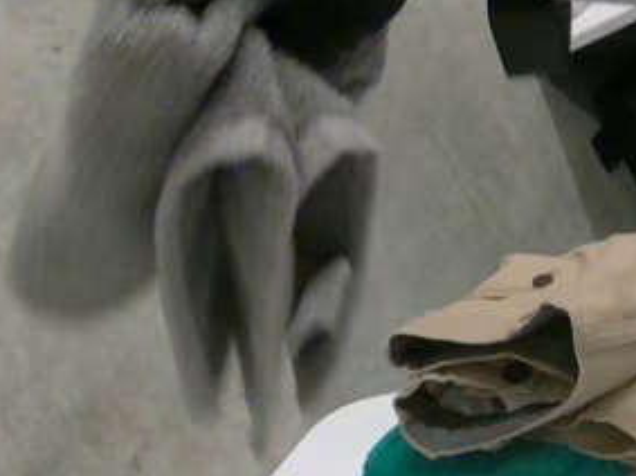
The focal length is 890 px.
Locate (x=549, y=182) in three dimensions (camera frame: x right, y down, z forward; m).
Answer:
(0.409, -0.098, 1.579)

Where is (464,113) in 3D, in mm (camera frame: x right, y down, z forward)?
(233, -200, 1419)

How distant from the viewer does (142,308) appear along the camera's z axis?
0.822 metres

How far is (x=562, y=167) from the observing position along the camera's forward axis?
1.647 metres

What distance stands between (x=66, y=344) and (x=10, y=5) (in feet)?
1.063

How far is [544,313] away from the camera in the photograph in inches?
21.10

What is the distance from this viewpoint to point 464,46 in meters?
1.493

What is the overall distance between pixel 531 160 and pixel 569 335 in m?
1.049

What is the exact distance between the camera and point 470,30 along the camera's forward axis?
153.5cm

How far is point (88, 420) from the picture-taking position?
74.5 cm

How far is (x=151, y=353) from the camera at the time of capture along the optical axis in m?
0.816

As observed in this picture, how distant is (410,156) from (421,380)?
0.670m

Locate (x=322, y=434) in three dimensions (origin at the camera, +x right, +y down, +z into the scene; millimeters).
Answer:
(4, 201, 911)

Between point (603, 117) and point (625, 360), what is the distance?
142.3cm

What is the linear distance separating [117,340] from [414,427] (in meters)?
0.300

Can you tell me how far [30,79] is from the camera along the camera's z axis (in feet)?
2.634

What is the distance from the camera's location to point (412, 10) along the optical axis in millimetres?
1397
